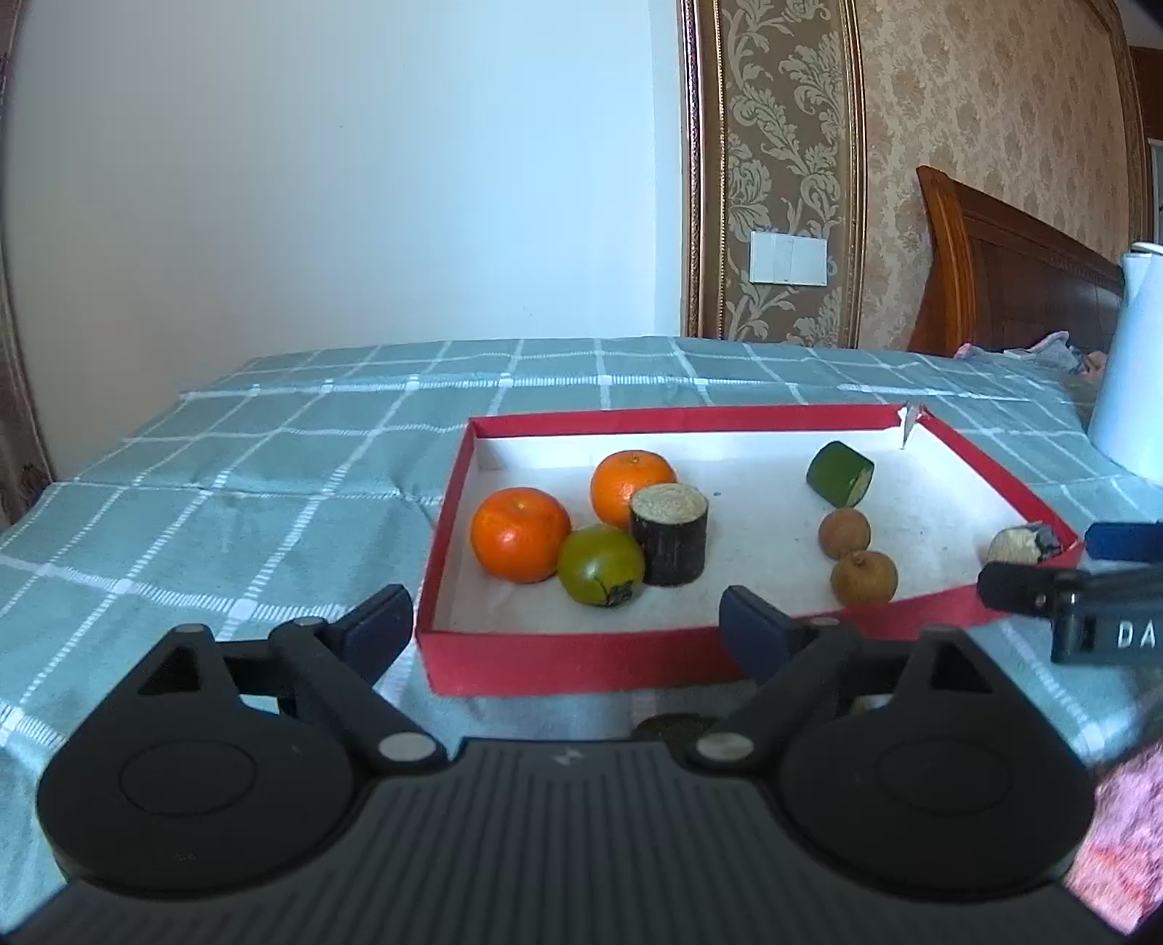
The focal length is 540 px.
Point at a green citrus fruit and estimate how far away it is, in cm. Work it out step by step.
Position in the image: (600, 563)
Edge pixels: (560, 552), (642, 579)
Apparent size = √((642 - 560)² + (579 - 552)²) = 86 px
Real size ≈ 3.4 cm
Distance from the camera = focal length × real size / apparent size = 540 × 3.4 / 86 = 21.3 cm
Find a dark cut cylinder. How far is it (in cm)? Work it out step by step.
Position in the image: (668, 516)
Edge pixels: (669, 483), (669, 586)
Apparent size = 586 - 483 = 103 px
Real size ≈ 4.5 cm
Distance from the camera = focal length × real size / apparent size = 540 × 4.5 / 103 = 23.6 cm
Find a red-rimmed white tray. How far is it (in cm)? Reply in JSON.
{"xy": [935, 503], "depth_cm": 28.5}
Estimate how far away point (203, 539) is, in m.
0.26
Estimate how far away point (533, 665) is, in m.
0.17
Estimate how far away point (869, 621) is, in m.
0.17
